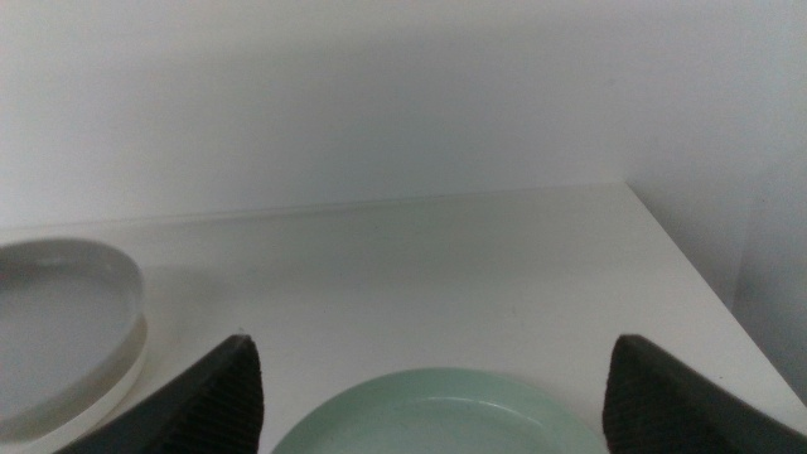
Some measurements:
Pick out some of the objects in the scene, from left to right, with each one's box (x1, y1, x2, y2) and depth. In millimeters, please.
1. gray bowl: [0, 238, 146, 443], 478 mm
2. green plate: [274, 368, 608, 454], 350 mm

